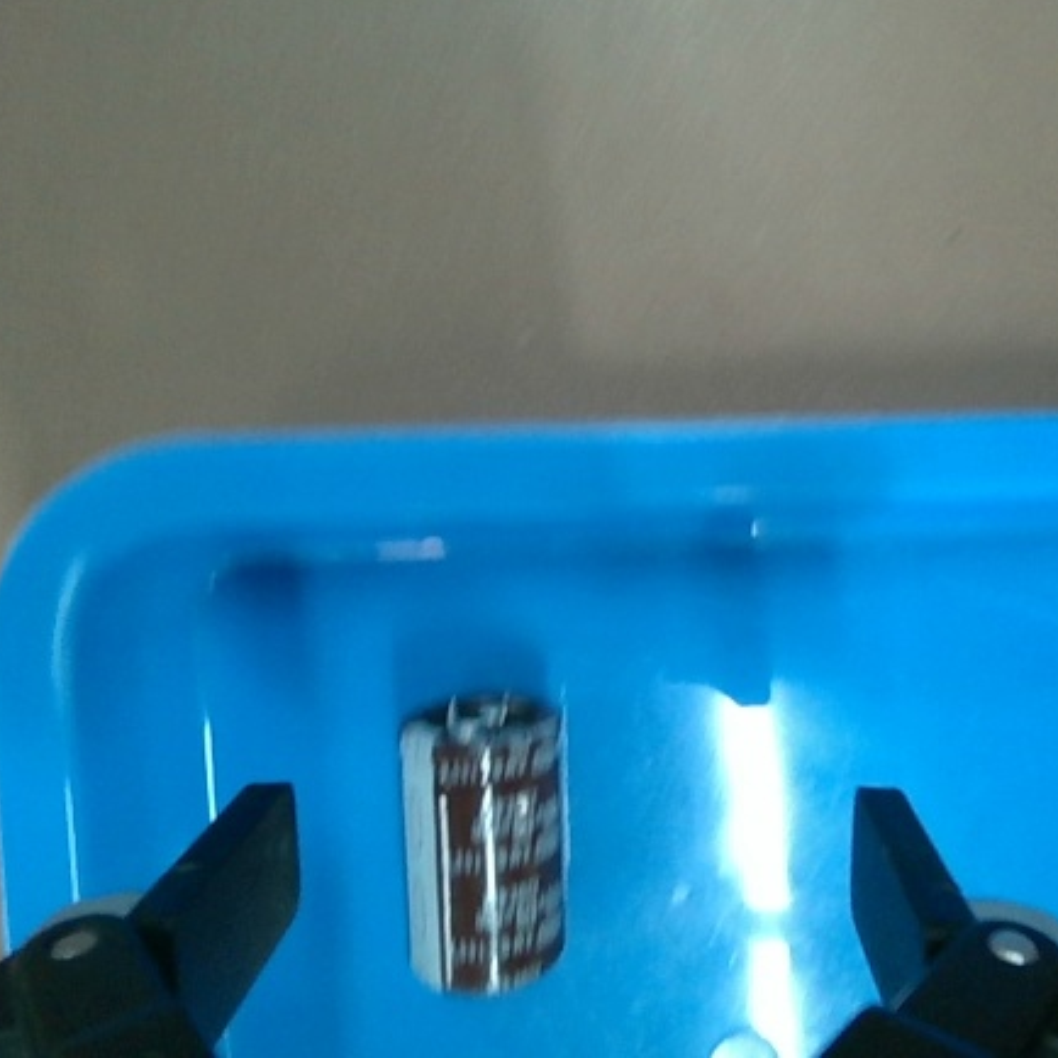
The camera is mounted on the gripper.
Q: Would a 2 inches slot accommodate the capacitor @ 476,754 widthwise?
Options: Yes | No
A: Yes
